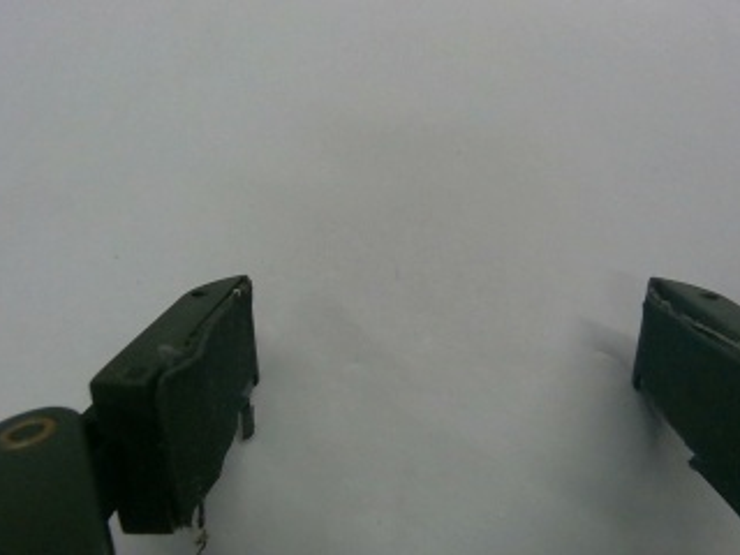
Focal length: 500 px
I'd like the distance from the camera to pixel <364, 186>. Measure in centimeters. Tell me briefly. Roughly 13.0 cm.
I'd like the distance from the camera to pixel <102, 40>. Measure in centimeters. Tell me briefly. Roughly 16.1 cm.
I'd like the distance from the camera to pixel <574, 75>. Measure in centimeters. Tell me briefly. Roughly 14.6 cm.
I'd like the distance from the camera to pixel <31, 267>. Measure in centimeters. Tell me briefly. Roughly 12.3 cm.
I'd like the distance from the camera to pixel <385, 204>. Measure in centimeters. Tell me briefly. Roughly 12.7 cm.
